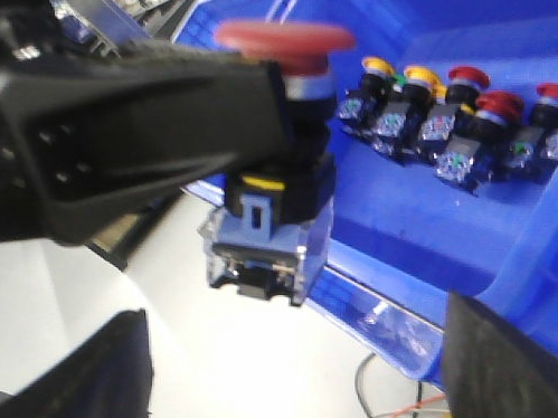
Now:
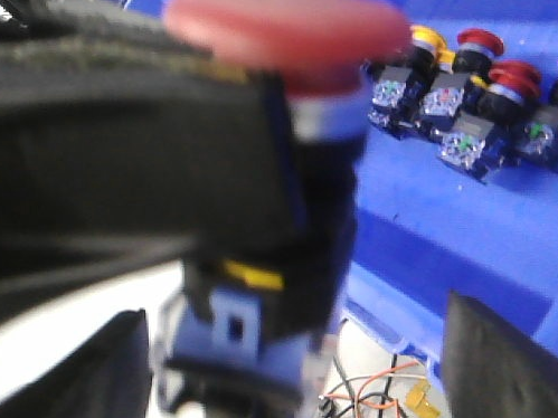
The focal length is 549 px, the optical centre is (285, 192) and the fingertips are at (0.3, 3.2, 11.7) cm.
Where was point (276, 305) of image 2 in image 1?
[281, 200]
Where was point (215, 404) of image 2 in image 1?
[243, 283]
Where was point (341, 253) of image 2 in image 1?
[322, 179]
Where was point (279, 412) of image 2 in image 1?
[284, 275]
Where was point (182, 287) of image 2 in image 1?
[223, 204]
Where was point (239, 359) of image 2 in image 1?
[258, 238]
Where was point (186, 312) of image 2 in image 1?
[225, 214]
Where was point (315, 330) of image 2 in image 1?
[306, 222]
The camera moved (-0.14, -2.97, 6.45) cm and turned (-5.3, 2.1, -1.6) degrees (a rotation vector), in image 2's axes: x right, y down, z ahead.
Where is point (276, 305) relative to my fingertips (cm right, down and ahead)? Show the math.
Match in image 1: (281, 200)
Lens distortion: small
With the camera's turn undone = (281, 200) rotated by (5.3, -2.1, 1.6) degrees = (261, 149)
Disparity in y = 149 - 305 = -156 px
Pixels from centre = 149 - 192 = -43 px
Depth = (focal length * move down - pixels from centre * move ahead) / disparity = (549 * (-2.97) - (-43) * 6.45) / (-156) = (-1630.53 - (-277.35)) / (-156) = -1353.18 / (-156) = 8.7 cm
Right of the camera = (x - centre x) * depth / focal length = (276 - 285) * 8.7 / 549 = -0.1 cm
Down from the camera = (y - centre y) * depth / focal length = (305 - 192) * 8.7 / 549 = 1.8 cm
Offset = (right, down, depth) - fingertips = (-0.1, 1.8, 8.7) - (0.3, 3.2, 11.7) = (-0.4, -1.4, -3.0) cm
Between the fingers? no
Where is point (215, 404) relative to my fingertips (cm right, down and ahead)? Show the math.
Match in image 1: (243, 283)
Lens distortion: small
With the camera's turn undone = (243, 283) rotated by (5.3, -2.1, 1.6) degrees = (221, 230)
Disparity in y = 230 - 404 = -174 px
Pixels from centre = 230 - 192 = 38 px
Depth = (focal length * move down - pixels from centre * move ahead) / disparity = (549 * (-2.97) - 38 * 6.45) / (-174) = (-1630.53 - 245.1) / (-174) = -1875.63 / (-174) = 10.8 cm
Right of the camera = (x - centre x) * depth / focal length = (215 - 285) * 10.8 / 549 = -1.4 cm
Down from the camera = (y - centre y) * depth / focal length = (404 - 192) * 10.8 / 549 = 4.2 cm
Offset = (right, down, depth) - fingertips = (-1.4, 4.2, 10.8) - (0.3, 3.2, 11.7) = (-1.7, 1.0, -0.9) cm
Between the fingers? yes
